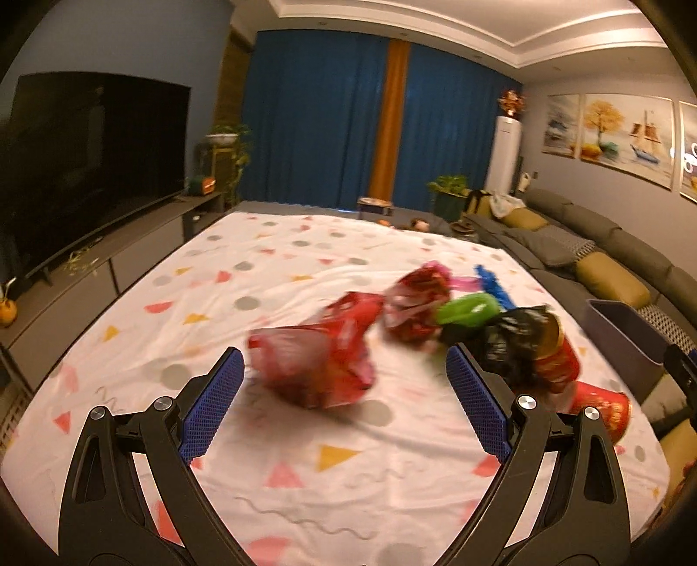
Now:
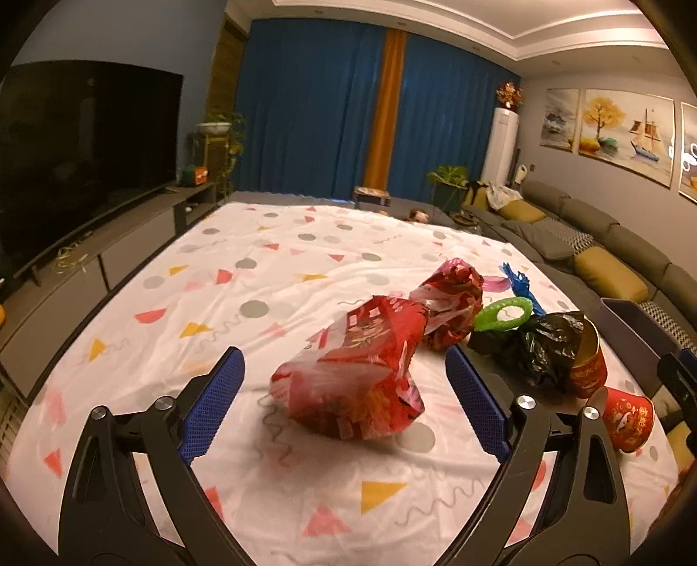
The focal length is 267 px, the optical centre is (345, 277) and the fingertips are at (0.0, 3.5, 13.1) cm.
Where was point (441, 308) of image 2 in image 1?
[410, 303]
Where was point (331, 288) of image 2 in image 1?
[316, 287]
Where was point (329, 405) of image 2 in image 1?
[293, 374]
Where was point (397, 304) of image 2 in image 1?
[365, 298]
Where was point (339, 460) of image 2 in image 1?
[303, 426]
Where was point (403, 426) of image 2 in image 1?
[356, 398]
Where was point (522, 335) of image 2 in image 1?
[485, 328]
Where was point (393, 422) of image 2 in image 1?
[347, 394]
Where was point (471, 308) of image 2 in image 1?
[438, 303]
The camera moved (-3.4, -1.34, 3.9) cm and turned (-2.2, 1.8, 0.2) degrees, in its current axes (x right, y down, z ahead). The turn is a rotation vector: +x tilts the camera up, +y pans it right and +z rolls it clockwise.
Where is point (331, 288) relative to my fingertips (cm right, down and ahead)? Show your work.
In image 1: (316, 287)
Lens distortion: small
Corrected for the turn = (316, 287) rotated by (2.2, -1.8, -0.2) degrees = (308, 277)
Parallax in x = 308 - 331 = -23 px
Pixels from centre = 308 - 345 = -37 px
Depth = (focal length * move right - pixels from centre * move ahead) / parallax = (267 * (-3.4) - (-37) * 3.9) / (-23) = (-907.8 - (-144.3)) / (-23) = -763.5 / (-23) = 33.2 cm
Right of the camera = (x - centre x) * depth / focal length = (331 - 345) * 33.2 / 267 = -1.7 cm
Down from the camera = (y - centre y) * depth / focal length = (288 - 277) * 33.2 / 267 = 1.4 cm
Offset = (right, down, depth) - fingertips = (-1.7, 1.4, 33.2) - (0.0, 3.5, 13.1) = (-1.7, -2.1, 20.1) cm
Between the fingers? no
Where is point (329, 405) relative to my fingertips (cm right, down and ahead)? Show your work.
In image 1: (293, 374)
Lens distortion: small
Corrected for the turn = (293, 374) rotated by (2.2, -1.8, -0.2) degrees = (285, 363)
Parallax in x = 285 - 329 = -44 px
Pixels from centre = 285 - 345 = -60 px
Depth = (focal length * move right - pixels from centre * move ahead) / parallax = (267 * (-3.4) - (-60) * 3.9) / (-44) = (-907.8 - (-234)) / (-44) = -673.8 / (-44) = 15.3 cm
Right of the camera ~ -1.0 cm
Down from the camera ~ 8.0 cm
Offset = (right, down, depth) - fingertips = (-1.0, 8.0, 15.3) - (0.0, 3.5, 13.1) = (-1.0, 4.5, 2.2) cm
Between the fingers? no
